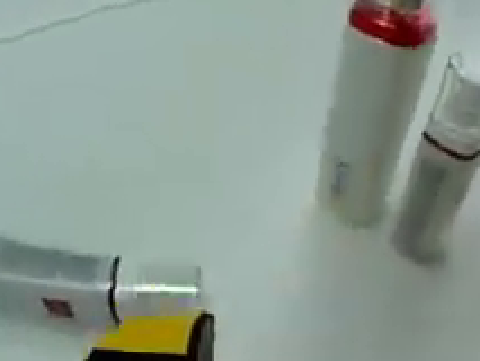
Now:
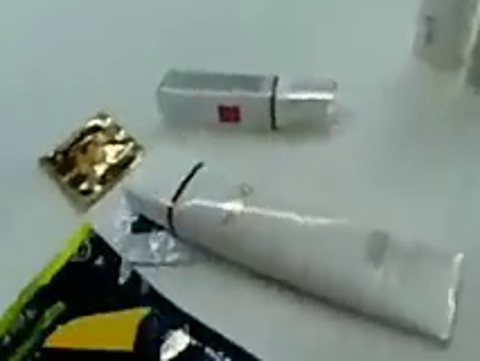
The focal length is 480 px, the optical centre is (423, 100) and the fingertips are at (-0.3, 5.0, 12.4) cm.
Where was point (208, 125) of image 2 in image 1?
[36, 317]
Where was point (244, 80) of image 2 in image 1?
[75, 261]
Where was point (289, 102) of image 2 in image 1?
[136, 296]
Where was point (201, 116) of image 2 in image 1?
[26, 305]
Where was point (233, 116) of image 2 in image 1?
[63, 310]
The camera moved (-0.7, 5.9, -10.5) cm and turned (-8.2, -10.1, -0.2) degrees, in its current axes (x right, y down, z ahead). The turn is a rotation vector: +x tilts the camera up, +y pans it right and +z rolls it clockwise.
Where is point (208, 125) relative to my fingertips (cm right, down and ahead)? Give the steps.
Same point in image 1: (36, 317)
Lens distortion: too large to triangulate
Estimated depth ≈ 30.2 cm
Right of the camera ≈ -14.5 cm
Down from the camera ≈ 1.7 cm
Offset = (right, down, depth) - fingertips = (-14.5, 1.7, 30.2) - (-0.3, 5.0, 12.4) = (-14.2, -3.3, 17.8) cm
Would closing now pinch that exact spot? no
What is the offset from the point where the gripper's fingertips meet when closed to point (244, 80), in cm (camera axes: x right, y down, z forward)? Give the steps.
Same point in image 1: (75, 261)
Lens distortion: too large to triangulate
Estimated depth ≈ 30.4 cm
Right of the camera ≈ -11.9 cm
Down from the camera ≈ -1.3 cm
Offset = (right, down, depth) - fingertips = (-11.9, -1.3, 30.4) - (-0.3, 5.0, 12.4) = (-11.6, -6.3, 18.0) cm
Would closing now pinch that exact spot? no
